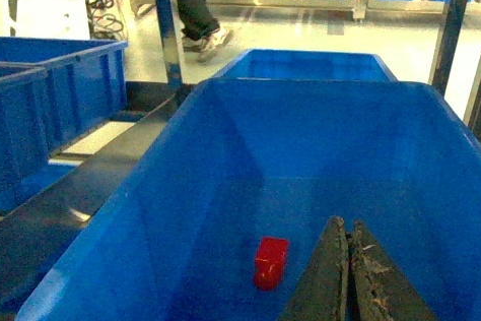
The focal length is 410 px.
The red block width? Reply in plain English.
Something like 0.034 m.
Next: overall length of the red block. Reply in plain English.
Maybe 0.057 m.
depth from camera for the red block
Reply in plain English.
The depth is 0.426 m.
